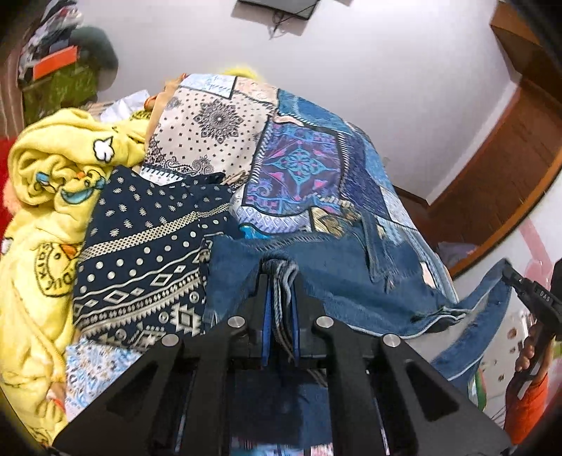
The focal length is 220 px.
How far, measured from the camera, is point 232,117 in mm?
417

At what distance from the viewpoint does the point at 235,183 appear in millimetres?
402

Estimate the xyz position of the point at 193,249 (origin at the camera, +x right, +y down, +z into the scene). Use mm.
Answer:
(-113, 30, 260)

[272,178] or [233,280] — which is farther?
[272,178]

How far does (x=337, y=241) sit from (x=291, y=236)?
0.066 meters

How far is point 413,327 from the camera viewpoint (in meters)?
0.262

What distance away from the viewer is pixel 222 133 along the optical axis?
0.408 meters

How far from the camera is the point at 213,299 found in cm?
20.5

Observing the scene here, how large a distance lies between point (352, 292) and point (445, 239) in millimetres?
2057

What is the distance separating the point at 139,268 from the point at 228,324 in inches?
7.68

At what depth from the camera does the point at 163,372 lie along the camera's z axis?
4.6 centimetres

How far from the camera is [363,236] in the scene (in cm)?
31.5

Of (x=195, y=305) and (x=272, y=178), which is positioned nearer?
(x=195, y=305)

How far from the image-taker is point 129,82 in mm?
891

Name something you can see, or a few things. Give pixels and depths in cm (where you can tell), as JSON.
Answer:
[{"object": "blue denim jacket", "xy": [351, 281], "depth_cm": 27.4}, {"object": "patchwork bedspread", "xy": [302, 168], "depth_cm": 44.1}, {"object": "navy patterned cloth", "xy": [148, 246], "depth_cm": 22.9}, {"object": "yellow cartoon blanket", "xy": [46, 210]}]

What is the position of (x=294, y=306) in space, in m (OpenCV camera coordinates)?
(0.005, 0.035, 0.088)

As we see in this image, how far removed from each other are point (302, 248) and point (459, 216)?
2.105 m

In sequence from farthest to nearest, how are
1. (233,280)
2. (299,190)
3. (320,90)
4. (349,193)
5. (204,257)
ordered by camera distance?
(320,90), (349,193), (299,190), (204,257), (233,280)
